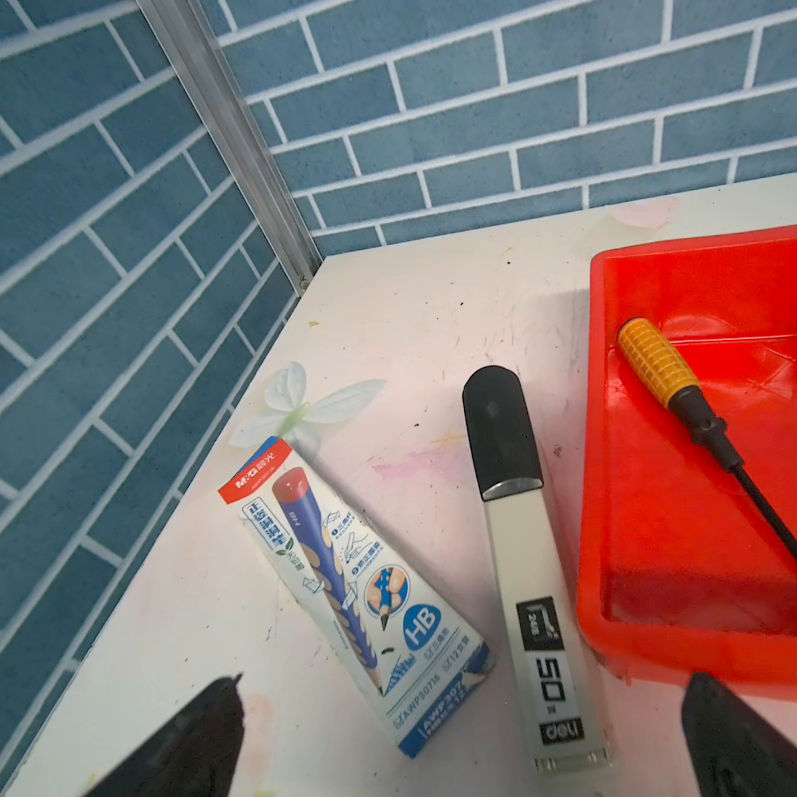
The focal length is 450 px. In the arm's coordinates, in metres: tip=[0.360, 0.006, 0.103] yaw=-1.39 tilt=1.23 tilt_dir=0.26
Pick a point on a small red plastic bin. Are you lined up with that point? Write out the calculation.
Small red plastic bin: at (593, 483)
Where the gripper would land, going straight down: (516, 764)
Offset right in the picture ≈ 0.042 m
Offset up in the picture ≈ 0.069 m
Picture right, in the arm's axes = (cos(yaw), sin(yaw)) = (cos(-1.39), sin(-1.39)) = (0.180, -0.984)
Picture up, in the arm's axes = (-sin(yaw), cos(yaw)) = (0.984, 0.180)
Move = offset right × picture right + offset up × picture up = 0.042 × (0.180, -0.984) + 0.069 × (0.984, 0.180) = (0.075, -0.029) m
Goal = tip + move = (0.360, 0.006) + (0.075, -0.029) = (0.435, -0.023) m
Distance to move = √(0.075² + (-0.029)²) = 0.080 m
Lined up (within 0.02 m)? 0.080 ≥ 0.02, so no
